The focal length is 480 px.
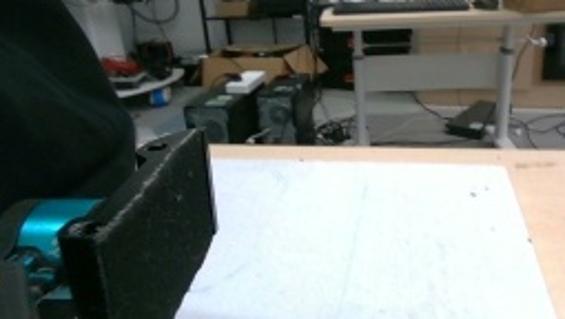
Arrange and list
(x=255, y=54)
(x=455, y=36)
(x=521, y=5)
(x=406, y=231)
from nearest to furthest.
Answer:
(x=406, y=231), (x=521, y=5), (x=455, y=36), (x=255, y=54)

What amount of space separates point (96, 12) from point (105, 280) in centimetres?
322.6

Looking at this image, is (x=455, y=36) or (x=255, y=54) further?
(x=255, y=54)

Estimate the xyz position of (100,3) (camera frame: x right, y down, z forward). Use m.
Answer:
(-1.062, -0.932, 2.986)

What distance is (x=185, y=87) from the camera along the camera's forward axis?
3.334 metres

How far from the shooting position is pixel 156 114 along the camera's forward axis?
2.856 m

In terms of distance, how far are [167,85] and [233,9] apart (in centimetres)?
63.7

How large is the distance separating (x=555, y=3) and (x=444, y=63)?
1.944ft

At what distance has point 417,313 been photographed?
271 millimetres

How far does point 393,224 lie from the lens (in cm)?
35.9

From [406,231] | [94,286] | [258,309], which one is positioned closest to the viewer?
[94,286]

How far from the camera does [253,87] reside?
1.837 meters

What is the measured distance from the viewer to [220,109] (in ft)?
5.516

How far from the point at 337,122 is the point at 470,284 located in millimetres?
2148

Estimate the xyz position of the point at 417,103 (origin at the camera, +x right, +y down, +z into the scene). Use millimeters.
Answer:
(770, -321, 2650)

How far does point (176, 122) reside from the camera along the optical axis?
2.669m

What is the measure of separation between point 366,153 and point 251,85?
4.464 ft

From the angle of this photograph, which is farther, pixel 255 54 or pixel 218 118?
pixel 255 54

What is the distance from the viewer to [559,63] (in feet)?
7.430

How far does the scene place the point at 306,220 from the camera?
0.379 meters

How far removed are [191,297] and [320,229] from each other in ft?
0.342

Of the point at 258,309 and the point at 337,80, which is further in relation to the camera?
the point at 337,80

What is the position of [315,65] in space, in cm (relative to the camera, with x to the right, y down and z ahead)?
(20.5, -56.2, 284.7)
